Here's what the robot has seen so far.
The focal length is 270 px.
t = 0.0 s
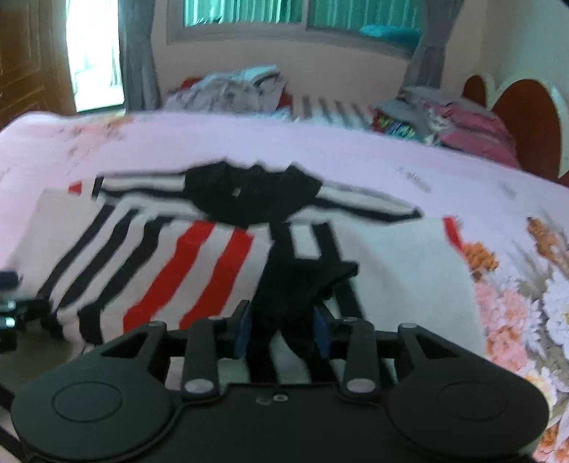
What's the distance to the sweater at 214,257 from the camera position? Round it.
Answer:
roughly 21 cm
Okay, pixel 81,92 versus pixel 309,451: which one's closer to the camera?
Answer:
pixel 309,451
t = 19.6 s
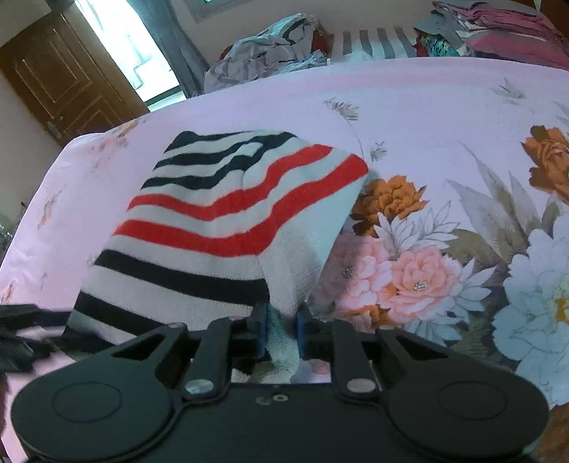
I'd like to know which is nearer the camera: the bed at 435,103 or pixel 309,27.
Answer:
the bed at 435,103
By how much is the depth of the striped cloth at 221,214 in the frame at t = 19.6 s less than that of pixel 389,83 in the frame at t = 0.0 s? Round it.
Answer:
134 cm
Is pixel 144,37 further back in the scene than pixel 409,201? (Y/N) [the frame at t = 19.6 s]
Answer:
Y
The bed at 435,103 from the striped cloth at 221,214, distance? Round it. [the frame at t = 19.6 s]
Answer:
roughly 26 cm
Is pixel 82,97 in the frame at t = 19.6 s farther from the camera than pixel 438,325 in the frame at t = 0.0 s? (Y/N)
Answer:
Y
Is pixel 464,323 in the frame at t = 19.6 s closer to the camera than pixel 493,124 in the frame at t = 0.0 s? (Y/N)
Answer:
Y
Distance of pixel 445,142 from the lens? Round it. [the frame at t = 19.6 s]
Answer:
roughly 22 cm
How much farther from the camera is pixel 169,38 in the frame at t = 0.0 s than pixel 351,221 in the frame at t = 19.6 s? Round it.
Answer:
115 cm
